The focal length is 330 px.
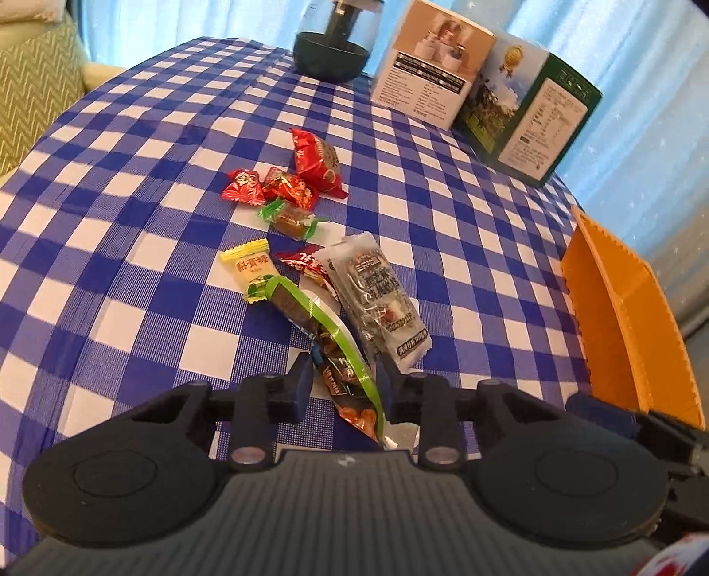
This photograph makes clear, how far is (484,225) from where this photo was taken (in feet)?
1.069

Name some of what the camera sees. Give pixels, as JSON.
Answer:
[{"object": "clear sachet", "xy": [377, 301]}]

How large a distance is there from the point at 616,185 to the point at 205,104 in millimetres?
958

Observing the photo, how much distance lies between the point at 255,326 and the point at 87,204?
16.1 centimetres

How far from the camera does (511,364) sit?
22.4cm

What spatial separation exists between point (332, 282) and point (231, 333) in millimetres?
65

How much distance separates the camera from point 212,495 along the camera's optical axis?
0.046m

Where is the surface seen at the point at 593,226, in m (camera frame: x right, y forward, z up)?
(0.300, 0.314, 0.064)

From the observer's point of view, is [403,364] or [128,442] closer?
[128,442]

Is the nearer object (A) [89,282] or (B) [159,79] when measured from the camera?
(A) [89,282]

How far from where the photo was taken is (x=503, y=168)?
437mm

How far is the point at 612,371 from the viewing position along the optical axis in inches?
8.21

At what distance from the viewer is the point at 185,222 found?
20.7 cm

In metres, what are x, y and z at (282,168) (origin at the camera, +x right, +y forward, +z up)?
(-0.055, 0.272, 0.096)

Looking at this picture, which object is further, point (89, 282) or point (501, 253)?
point (501, 253)

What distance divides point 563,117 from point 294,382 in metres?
0.494

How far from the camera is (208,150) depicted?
0.846ft

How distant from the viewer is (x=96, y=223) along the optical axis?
0.179m
